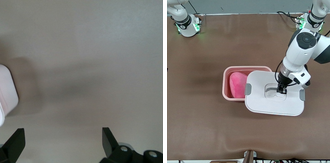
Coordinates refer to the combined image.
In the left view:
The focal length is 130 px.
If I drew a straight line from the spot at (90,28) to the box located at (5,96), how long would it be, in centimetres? About 38.2cm, straight-line.
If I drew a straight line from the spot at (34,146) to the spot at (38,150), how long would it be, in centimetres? About 2.9cm, straight-line.
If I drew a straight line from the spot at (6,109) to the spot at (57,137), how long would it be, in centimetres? About 25.6cm, straight-line.
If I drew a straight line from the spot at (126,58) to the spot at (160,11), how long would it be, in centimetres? About 16.3cm, straight-line.
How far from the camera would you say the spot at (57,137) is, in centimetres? Its depth is about 58.6cm.
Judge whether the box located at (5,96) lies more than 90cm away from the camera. no
